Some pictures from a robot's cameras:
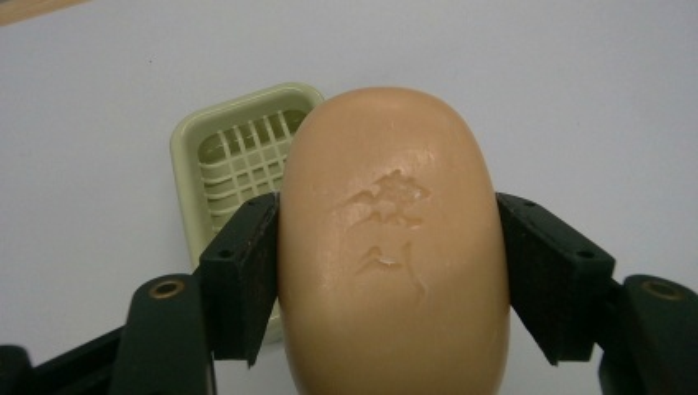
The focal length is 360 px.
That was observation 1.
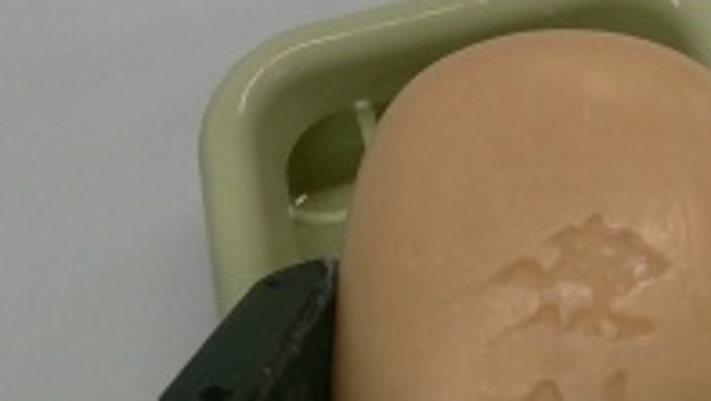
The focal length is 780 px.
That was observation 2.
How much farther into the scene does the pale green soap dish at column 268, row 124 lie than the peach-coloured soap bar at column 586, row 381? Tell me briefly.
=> My estimate is 5.7cm.
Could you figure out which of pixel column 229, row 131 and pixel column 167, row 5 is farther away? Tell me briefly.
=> It's pixel column 167, row 5.
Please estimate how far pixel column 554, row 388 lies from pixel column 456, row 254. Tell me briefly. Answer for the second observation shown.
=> It comes to 1.7cm.
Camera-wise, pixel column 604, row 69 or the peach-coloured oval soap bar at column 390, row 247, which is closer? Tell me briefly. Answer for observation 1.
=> It's the peach-coloured oval soap bar at column 390, row 247.
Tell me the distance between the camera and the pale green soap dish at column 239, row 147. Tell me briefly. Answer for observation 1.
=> It's about 19.8cm away.
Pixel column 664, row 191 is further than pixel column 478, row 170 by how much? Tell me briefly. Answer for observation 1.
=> Pixel column 664, row 191 sits 10.9cm further back.
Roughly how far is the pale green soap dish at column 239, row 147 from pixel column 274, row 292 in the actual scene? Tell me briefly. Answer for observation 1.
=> I get 13.2cm.
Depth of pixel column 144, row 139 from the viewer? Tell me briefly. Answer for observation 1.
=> Roughly 22.4cm from the viewpoint.
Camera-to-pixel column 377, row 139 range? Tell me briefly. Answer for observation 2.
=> Pixel column 377, row 139 sits about 9.4cm away.
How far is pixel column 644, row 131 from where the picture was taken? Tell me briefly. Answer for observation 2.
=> It's about 8.1cm away.
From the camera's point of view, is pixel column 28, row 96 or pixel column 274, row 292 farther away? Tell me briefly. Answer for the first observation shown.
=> Pixel column 28, row 96 lies farther out.
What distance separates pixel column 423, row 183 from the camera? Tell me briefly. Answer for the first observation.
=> That's 7.9cm.
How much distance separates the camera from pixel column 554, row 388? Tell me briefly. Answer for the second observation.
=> 7.0cm or so.
